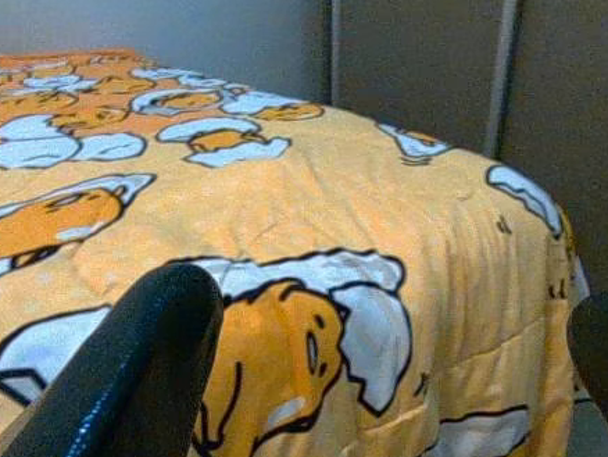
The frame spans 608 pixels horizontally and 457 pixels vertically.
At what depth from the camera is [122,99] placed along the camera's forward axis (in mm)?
986

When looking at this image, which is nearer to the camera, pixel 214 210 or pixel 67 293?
pixel 67 293

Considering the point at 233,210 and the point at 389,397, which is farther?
the point at 233,210

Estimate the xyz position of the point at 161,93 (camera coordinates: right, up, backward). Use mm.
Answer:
(-244, 232, -1015)

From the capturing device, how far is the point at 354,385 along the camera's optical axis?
440 millimetres

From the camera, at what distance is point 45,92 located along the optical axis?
3.454 feet

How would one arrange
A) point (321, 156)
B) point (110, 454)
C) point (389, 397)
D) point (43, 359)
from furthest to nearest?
point (321, 156), point (389, 397), point (43, 359), point (110, 454)

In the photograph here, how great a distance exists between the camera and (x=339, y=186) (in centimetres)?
60.4

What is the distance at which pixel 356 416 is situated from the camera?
43.9 centimetres

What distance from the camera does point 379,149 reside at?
28.17 inches

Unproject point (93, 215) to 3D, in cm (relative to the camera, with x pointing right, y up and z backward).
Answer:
(-19.0, 1.0, -53.3)

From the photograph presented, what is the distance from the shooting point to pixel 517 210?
616 millimetres

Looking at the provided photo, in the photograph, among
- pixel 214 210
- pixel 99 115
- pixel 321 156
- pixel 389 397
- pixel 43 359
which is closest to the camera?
pixel 43 359

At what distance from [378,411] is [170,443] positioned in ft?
1.316

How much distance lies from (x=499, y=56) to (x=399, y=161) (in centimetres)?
82.9

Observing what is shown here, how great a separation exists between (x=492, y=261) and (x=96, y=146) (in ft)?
1.659

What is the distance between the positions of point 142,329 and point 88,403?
0.014 meters

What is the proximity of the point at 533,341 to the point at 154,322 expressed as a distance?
2.003ft

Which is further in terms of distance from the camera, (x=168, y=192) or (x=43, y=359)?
(x=168, y=192)

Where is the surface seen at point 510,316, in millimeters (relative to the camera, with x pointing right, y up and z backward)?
(220, -93, -578)

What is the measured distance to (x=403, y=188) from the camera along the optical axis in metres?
0.615

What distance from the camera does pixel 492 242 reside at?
57.3 centimetres

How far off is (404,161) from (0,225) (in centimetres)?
42.8
